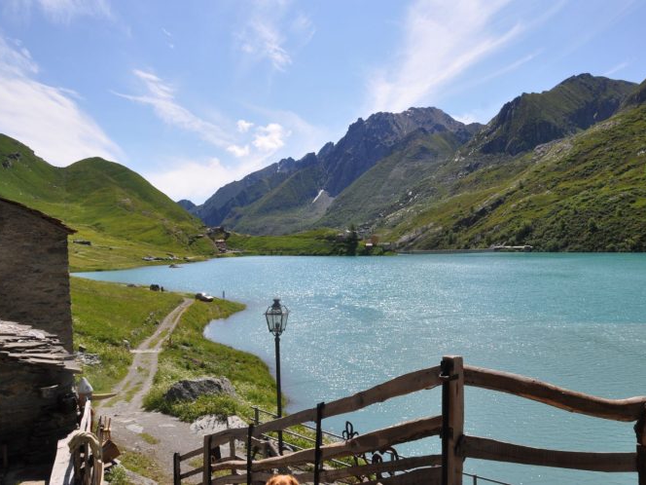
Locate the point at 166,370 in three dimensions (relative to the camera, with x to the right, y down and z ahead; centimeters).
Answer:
(-1253, 1031, 3554)

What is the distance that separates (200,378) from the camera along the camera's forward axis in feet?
95.7

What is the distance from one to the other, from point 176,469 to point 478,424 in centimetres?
2274

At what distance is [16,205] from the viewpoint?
2348 centimetres

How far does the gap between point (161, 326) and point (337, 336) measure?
23256mm

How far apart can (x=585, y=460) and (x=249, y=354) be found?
48.4 m

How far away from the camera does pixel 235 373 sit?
41067 mm

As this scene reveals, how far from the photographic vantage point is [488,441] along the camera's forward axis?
14.6 feet

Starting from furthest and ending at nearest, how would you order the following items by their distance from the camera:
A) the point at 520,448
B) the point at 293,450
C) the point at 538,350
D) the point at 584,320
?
the point at 584,320 > the point at 538,350 > the point at 293,450 > the point at 520,448

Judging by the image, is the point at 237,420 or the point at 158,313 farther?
the point at 158,313

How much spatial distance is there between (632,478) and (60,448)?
26036 mm

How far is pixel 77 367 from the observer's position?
13444 millimetres

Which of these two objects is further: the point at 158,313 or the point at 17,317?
the point at 158,313

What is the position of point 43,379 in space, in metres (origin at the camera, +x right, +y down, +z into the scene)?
(-8.16, 4.00, 13.02)

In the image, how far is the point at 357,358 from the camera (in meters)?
46.2

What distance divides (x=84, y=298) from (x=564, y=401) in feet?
214

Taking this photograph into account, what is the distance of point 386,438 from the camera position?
5361 millimetres

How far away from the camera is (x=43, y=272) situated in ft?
80.3

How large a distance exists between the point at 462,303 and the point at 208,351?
44.7m

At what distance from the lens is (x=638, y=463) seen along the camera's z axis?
3848 mm

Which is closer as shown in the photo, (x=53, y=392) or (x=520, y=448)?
(x=520, y=448)

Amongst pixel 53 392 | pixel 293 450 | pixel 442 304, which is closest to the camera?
pixel 53 392

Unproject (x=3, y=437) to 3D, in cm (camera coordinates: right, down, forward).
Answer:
(-897, 549, 1255)
